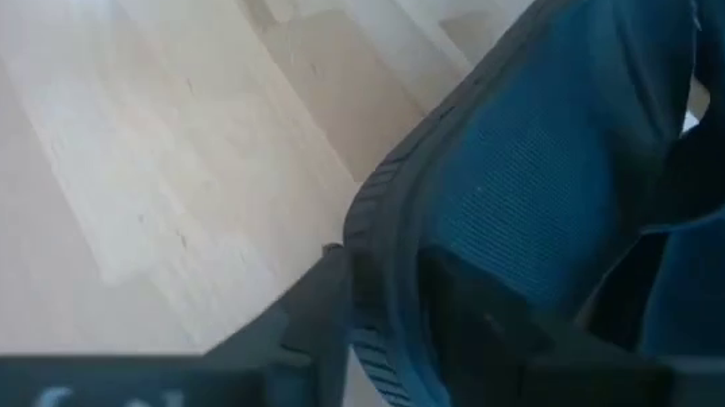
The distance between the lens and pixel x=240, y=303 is 13.9 cm.
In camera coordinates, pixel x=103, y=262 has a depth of 13.3 cm.
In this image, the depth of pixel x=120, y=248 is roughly 13.6 cm.
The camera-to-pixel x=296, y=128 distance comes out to 17.4 cm.
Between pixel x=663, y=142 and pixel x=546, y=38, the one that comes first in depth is pixel x=546, y=38.
